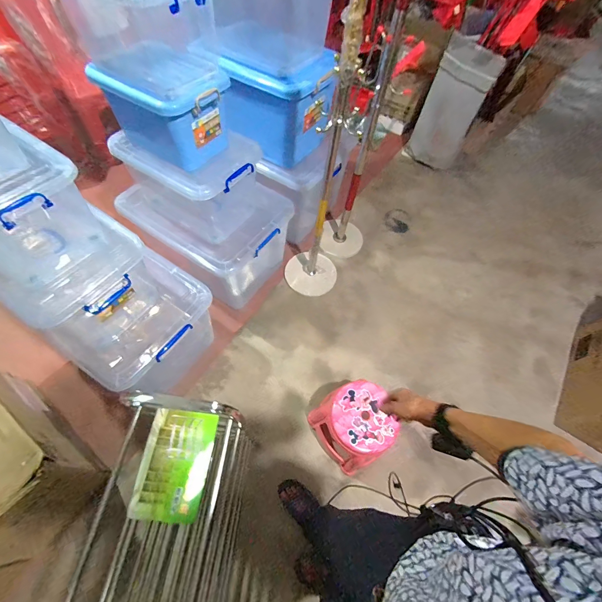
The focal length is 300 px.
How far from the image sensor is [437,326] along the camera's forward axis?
178.0 cm

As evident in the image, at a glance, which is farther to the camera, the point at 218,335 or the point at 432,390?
the point at 432,390

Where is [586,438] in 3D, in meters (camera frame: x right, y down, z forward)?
(1.248, 0.601, 1.311)

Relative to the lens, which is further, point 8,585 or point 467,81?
point 467,81

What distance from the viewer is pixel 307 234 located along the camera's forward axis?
170.6cm

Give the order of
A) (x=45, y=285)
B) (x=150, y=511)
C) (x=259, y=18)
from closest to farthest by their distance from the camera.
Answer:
(x=150, y=511) < (x=45, y=285) < (x=259, y=18)

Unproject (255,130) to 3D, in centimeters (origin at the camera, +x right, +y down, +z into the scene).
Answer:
(-19.6, -73.2, 128.5)

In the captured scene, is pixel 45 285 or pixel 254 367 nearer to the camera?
pixel 45 285

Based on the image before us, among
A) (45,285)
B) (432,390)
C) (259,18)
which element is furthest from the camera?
(432,390)

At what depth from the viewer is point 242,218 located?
137.8cm

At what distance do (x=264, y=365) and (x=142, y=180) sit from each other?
979 millimetres

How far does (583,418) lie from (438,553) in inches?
54.28

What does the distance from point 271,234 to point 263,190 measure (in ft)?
0.735

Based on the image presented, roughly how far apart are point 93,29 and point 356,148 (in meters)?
1.127

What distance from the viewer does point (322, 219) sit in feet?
4.360

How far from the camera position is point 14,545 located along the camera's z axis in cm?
86.9

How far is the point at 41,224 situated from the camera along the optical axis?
825 millimetres

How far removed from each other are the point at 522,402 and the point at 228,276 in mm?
1682

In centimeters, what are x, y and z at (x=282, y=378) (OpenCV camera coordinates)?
(-8.8, 37.7, 145.7)

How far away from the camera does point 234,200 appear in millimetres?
1336

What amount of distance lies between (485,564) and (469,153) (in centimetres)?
262.0

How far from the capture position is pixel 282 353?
1.494 meters

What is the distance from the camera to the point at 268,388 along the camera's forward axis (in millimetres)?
1431
